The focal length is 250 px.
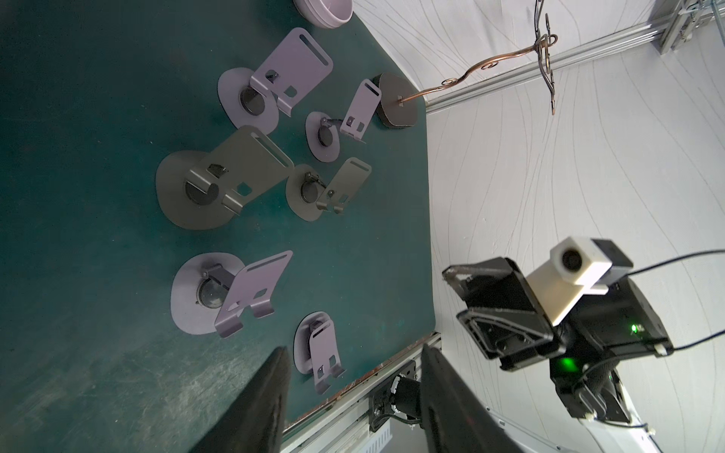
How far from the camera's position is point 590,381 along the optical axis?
272 millimetres

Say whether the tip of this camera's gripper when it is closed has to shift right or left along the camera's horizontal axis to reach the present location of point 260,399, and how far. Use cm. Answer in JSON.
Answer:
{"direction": "left", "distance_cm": 2.7}

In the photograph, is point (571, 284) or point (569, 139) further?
point (569, 139)

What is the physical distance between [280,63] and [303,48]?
3.1cm

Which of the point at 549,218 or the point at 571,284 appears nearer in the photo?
the point at 571,284

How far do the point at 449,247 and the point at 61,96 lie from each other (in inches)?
32.89

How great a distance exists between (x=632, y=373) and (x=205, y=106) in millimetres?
932

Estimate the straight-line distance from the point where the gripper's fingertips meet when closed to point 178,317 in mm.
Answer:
248

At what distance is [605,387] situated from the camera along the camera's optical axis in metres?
0.278

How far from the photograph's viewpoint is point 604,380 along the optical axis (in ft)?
0.883

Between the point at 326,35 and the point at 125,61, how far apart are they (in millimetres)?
339

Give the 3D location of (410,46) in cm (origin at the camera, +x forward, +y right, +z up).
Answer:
(66.6, 13.6, 42.1)

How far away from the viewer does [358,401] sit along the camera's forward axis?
47.6 cm

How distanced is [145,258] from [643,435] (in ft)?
1.844

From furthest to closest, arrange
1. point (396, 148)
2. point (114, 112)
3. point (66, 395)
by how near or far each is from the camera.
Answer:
point (396, 148), point (114, 112), point (66, 395)

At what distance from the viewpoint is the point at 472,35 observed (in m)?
0.630

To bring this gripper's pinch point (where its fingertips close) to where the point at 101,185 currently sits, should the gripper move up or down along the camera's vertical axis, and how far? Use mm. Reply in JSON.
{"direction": "up", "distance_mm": 77}

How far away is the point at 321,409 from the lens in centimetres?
40.3

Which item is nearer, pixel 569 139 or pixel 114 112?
pixel 114 112

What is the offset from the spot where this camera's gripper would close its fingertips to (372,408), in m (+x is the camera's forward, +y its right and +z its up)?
(0.396, 0.027, -0.295)

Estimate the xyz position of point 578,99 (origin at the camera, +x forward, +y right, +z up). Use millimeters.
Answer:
(665, 578, 291)

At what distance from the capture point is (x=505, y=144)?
2.476 feet

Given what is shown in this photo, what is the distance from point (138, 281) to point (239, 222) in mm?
110

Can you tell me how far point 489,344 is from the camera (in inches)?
10.18

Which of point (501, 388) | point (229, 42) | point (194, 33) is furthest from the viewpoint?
point (501, 388)

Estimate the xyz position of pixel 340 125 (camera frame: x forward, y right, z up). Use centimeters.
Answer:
(43.7, -3.2, 14.9)

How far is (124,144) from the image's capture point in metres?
0.234
